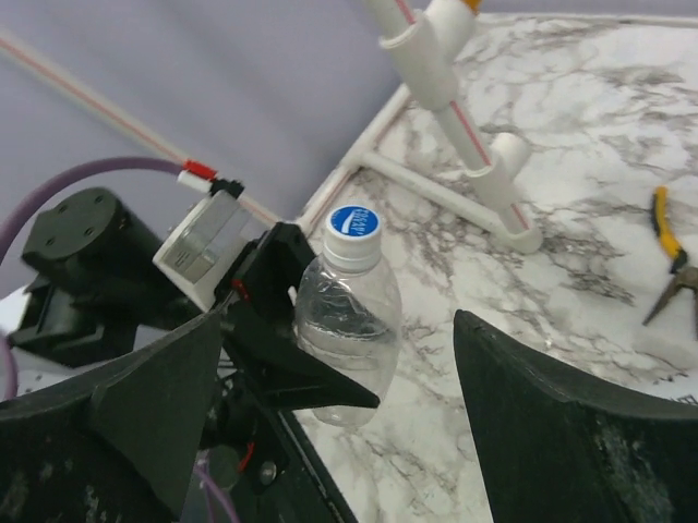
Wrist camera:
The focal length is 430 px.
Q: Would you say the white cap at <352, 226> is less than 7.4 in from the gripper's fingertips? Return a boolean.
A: True
